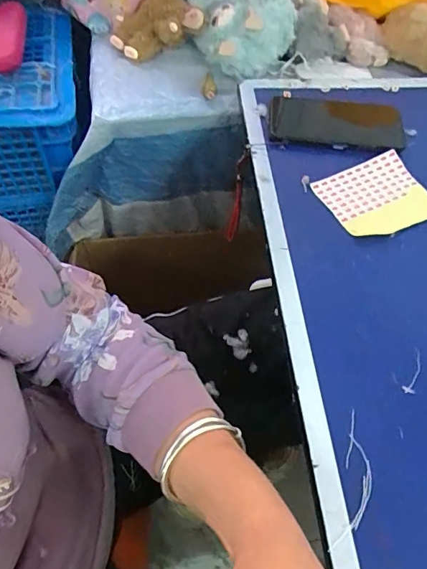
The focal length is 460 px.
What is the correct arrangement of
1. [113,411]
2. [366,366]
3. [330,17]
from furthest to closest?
[330,17] > [366,366] > [113,411]

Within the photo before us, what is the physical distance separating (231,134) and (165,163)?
4.02 inches

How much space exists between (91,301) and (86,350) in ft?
0.130

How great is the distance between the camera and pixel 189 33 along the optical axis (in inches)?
26.28

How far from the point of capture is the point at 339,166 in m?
0.538

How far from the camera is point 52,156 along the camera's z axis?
0.650 m

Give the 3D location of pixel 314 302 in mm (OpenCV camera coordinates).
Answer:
(98, 17, 441)

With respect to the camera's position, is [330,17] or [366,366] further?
[330,17]

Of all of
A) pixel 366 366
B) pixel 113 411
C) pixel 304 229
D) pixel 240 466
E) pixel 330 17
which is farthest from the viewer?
pixel 330 17

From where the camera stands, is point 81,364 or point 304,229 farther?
point 304,229

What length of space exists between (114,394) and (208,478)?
0.103 meters

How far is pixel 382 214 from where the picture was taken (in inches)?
19.97

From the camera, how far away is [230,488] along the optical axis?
0.278 metres

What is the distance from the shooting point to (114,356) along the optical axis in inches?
14.30

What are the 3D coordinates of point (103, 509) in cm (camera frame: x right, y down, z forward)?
(-10.0, 20.4, 41.0)

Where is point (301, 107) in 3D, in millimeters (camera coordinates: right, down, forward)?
(116, -231, 607)

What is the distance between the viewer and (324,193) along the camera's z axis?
0.518 metres

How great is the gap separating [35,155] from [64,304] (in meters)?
0.391

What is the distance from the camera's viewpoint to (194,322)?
0.551 m

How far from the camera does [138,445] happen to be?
35.9 centimetres

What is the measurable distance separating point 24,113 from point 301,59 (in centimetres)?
38.7

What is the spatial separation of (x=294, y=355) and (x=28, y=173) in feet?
1.592

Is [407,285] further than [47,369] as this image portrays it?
Yes
